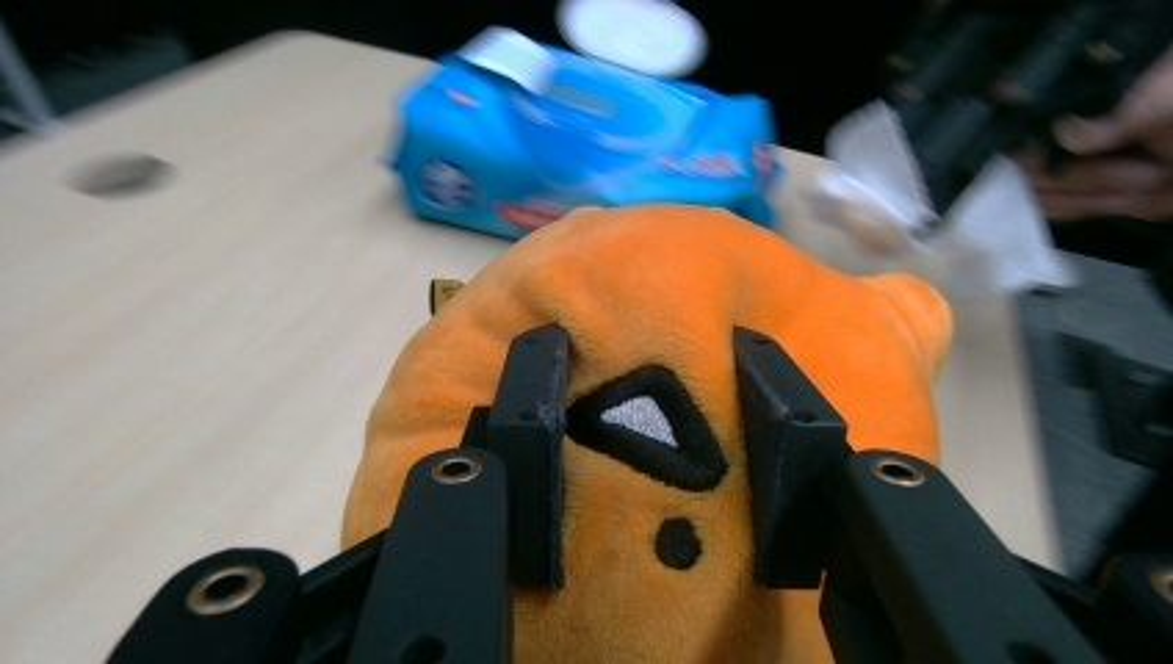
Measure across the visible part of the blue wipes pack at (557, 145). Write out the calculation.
True span ≈ 19.4 cm
Edge pixels: (400, 109), (767, 193)
Apparent span = √((767 − 400)² + (193 − 109)²) = 376 px
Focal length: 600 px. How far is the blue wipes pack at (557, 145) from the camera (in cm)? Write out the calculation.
Depth = focal length × true span ÷ apparent span = 600 × 19.4 ÷ 376 = 31.0 cm
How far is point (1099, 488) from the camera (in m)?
0.995
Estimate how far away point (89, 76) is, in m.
1.708
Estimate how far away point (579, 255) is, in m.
0.102
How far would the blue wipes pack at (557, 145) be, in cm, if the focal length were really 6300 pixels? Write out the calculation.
Depth = focal length × true span ÷ apparent span = 6300 × 19.4 ÷ 376 = 325.1 cm
